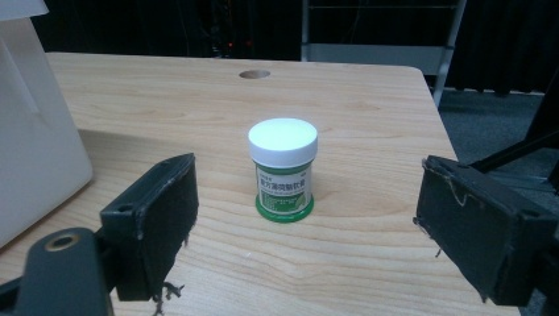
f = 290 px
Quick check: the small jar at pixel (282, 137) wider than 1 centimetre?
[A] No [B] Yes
B

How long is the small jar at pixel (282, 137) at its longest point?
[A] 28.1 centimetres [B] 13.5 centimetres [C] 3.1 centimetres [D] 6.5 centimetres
D

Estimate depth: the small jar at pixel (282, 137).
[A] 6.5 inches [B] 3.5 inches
A

